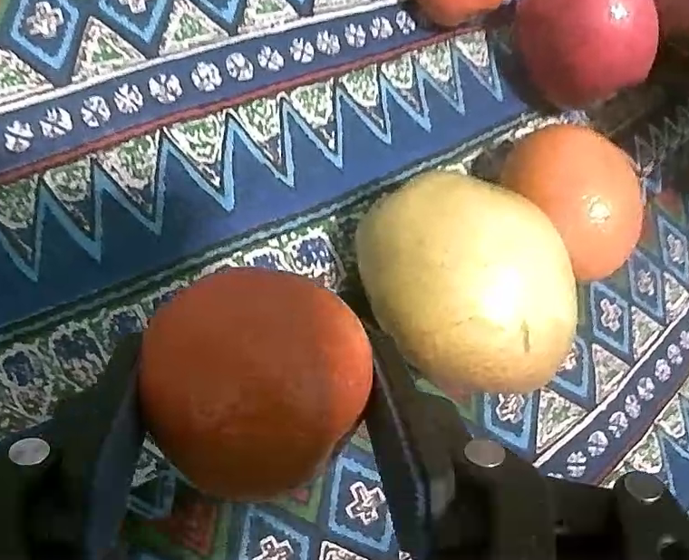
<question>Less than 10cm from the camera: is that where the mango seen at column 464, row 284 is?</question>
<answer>no</answer>
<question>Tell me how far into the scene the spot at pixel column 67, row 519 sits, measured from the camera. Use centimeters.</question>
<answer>Close to 6.5cm.</answer>
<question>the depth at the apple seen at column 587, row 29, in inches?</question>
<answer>Maybe 8.3in.</answer>
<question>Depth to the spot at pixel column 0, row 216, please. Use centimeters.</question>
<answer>About 15.3cm from the camera.</answer>
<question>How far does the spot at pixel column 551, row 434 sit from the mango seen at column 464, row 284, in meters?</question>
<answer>~0.099m</answer>
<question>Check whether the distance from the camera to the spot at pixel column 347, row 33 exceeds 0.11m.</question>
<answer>yes</answer>
